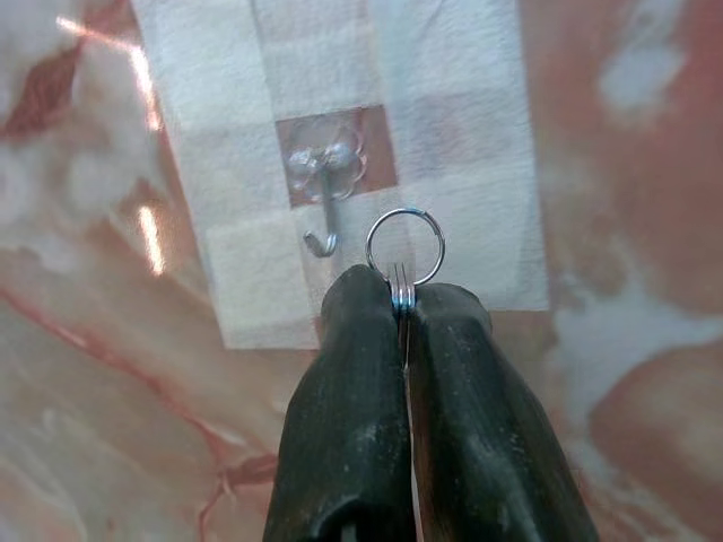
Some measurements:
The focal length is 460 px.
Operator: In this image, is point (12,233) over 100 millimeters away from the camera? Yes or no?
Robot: yes
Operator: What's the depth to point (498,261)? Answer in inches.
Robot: 4.7 inches
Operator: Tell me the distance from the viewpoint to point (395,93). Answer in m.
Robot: 0.112 meters
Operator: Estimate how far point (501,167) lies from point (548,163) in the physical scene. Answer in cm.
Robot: 1.1 centimeters
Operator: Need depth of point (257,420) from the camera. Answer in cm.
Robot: 16.1 centimeters
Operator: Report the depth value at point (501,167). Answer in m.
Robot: 0.113 meters
